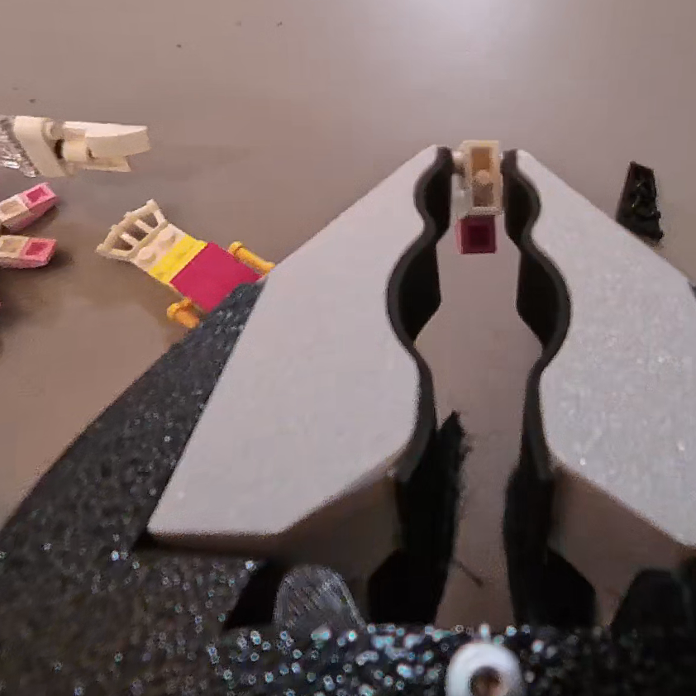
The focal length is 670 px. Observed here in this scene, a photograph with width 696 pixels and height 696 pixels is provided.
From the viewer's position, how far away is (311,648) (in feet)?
0.19

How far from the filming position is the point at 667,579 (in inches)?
2.35

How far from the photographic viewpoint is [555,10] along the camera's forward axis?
234 mm

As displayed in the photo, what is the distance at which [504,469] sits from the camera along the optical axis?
0.18m

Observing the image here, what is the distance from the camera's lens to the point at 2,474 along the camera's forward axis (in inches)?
8.00

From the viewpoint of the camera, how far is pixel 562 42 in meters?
0.23
